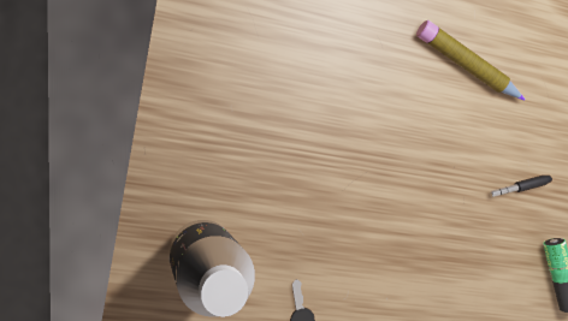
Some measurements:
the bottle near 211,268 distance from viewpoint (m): 0.396
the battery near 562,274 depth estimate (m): 0.577
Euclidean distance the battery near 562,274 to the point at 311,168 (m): 0.271
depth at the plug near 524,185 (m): 0.571
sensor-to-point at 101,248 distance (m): 1.201
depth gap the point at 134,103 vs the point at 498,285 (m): 0.616
